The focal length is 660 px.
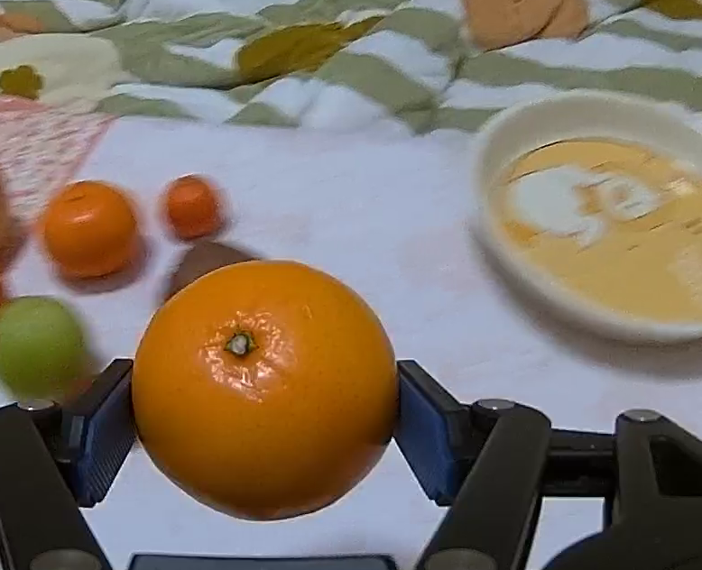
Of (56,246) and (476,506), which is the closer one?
(476,506)

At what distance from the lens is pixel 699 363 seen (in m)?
0.32

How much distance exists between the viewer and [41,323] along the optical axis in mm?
283

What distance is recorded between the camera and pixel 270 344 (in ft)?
0.38

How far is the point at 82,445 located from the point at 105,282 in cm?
27.9

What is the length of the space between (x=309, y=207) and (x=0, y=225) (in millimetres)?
182

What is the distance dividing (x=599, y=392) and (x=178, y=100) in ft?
2.14

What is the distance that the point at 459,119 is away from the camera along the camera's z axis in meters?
0.78

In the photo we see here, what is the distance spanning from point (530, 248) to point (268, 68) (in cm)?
56.2

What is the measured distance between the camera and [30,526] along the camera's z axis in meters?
0.06

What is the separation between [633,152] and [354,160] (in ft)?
0.62

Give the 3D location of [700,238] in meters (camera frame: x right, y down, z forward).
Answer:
(0.211, -0.022, 0.367)

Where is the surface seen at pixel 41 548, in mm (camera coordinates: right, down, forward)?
(-31, 28, 61)

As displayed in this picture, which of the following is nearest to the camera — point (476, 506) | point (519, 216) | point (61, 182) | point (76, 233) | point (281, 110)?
point (476, 506)

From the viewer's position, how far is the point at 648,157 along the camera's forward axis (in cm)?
41.4

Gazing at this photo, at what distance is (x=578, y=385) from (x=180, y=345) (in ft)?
0.80

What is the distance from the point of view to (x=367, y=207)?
0.40 meters

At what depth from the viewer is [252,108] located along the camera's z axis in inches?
27.72

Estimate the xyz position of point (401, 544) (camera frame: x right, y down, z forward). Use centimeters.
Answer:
(2.3, 10.6, 26.2)

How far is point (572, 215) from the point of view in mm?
382

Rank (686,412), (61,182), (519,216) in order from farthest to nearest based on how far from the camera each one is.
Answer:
(61,182) → (519,216) → (686,412)

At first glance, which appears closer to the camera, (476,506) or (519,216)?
(476,506)

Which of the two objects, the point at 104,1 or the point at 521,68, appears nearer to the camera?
the point at 521,68
